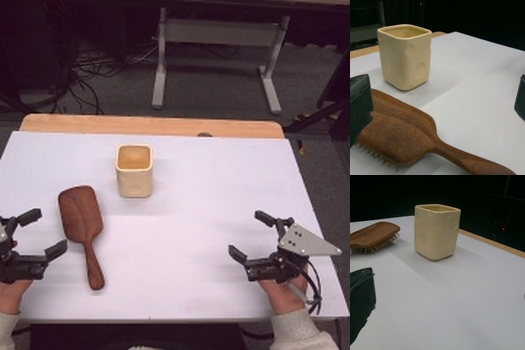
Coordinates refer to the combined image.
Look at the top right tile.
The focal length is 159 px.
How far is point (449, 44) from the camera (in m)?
0.583
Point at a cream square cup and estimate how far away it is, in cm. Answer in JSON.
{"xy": [404, 55], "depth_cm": 27.1}
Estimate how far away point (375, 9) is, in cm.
173.7
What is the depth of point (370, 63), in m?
0.414
